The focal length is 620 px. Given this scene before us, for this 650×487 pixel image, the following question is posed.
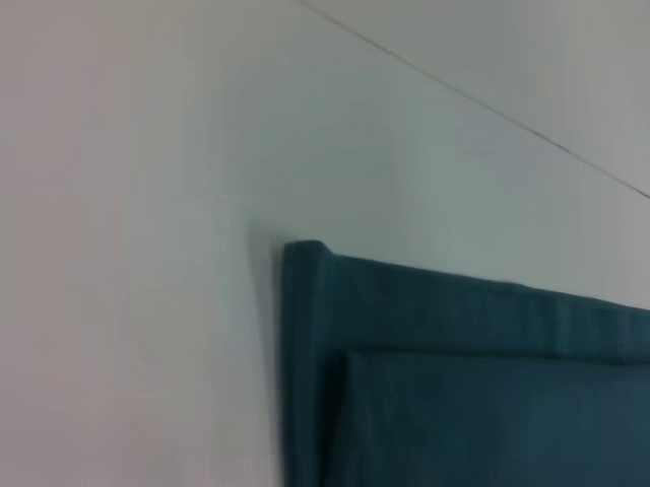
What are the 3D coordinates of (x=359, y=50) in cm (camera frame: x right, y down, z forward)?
(2.3, -11.1, 34.7)

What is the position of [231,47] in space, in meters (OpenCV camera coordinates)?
(-0.041, -0.093, 0.289)

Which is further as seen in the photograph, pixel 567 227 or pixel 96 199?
pixel 567 227

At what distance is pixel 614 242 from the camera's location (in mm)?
443

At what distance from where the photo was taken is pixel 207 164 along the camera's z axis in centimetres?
25.7

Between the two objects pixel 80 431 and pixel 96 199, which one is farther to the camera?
pixel 96 199

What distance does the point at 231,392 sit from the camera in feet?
0.744

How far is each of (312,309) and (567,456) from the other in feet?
0.558

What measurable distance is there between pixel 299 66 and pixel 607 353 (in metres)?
0.252

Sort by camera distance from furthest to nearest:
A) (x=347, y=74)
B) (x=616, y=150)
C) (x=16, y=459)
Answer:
(x=616, y=150)
(x=347, y=74)
(x=16, y=459)

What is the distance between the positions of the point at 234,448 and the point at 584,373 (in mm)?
224

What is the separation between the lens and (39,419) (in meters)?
0.186

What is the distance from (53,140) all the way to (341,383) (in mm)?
141

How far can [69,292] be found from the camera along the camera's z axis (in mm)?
205

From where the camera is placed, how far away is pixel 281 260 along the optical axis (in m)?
0.262

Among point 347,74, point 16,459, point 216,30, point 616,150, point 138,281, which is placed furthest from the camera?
point 616,150

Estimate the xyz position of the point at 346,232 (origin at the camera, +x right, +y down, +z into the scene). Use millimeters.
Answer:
(13, -7, 291)

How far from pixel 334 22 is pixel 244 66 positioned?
3.12 inches

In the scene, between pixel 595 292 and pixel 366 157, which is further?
pixel 595 292

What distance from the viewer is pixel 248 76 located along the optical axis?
0.948ft

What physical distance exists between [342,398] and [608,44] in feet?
1.604

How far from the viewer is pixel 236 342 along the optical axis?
235mm

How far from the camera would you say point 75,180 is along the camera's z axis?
0.220 meters
